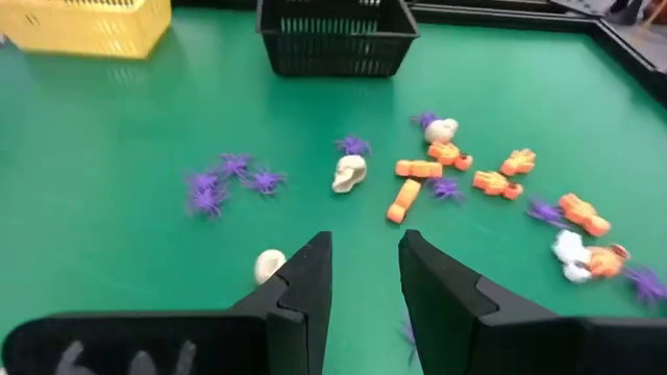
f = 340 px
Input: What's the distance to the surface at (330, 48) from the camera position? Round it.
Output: 32 cm
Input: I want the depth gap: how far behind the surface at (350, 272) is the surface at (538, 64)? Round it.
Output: 19 cm
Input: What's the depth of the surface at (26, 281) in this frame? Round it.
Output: 20 cm
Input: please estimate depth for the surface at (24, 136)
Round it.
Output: 27 cm
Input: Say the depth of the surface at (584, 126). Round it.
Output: 33 cm
